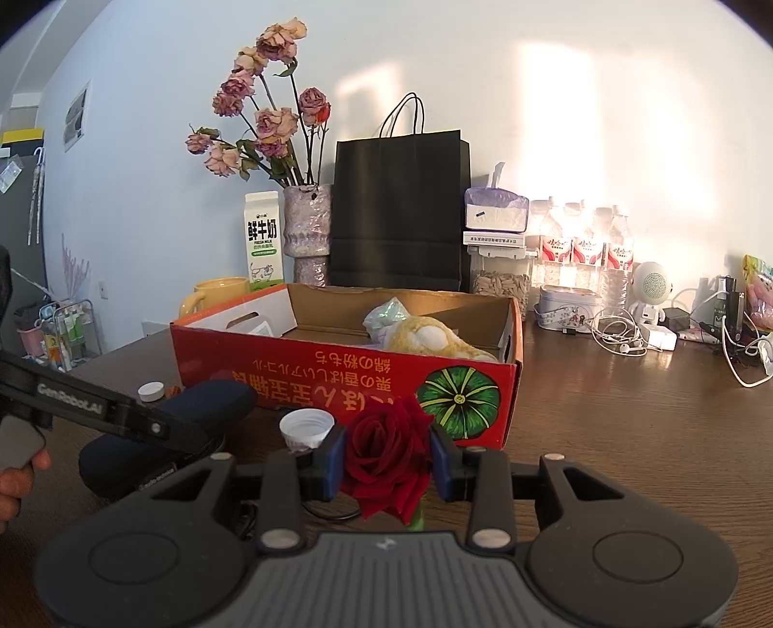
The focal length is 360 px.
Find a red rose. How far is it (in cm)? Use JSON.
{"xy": [387, 459], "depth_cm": 12.0}
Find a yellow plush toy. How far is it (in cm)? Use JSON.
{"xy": [417, 334], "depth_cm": 28.0}
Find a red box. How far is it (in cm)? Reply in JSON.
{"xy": [323, 363], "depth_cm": 26.8}
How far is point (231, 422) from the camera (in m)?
0.223
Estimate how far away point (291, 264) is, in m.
0.774
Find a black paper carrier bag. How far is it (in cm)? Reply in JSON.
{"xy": [398, 190], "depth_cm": 60.3}
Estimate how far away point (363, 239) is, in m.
0.653
